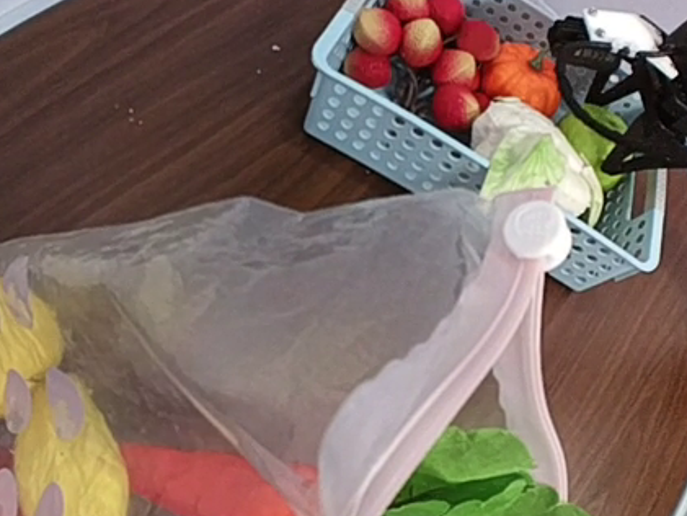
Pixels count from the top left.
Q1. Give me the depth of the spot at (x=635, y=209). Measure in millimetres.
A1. 413 millimetres

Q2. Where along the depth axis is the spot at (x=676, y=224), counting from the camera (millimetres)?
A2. 519 millimetres

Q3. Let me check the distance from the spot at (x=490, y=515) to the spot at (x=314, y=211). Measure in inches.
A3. 11.0 inches

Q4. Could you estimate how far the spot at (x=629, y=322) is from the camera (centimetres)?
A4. 44.8 centimetres

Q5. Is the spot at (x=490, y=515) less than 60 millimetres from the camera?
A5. no

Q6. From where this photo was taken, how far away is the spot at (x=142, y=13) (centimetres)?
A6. 41.8 centimetres

